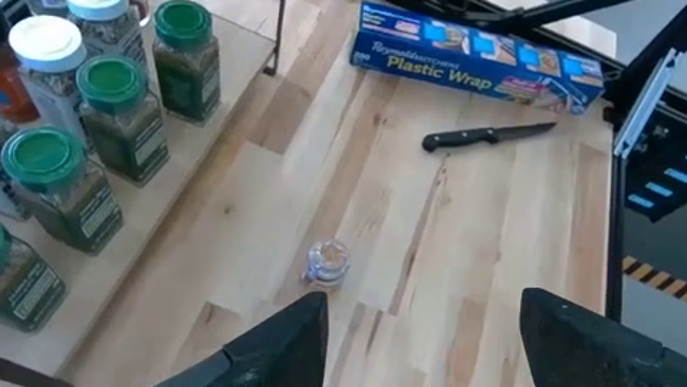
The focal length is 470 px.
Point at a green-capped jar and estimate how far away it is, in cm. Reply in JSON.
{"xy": [63, 187], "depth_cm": 29.6}
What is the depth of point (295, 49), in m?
0.59
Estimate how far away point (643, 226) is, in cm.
165.8
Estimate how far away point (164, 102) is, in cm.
44.1
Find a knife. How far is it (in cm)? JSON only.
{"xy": [456, 138], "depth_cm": 58.0}
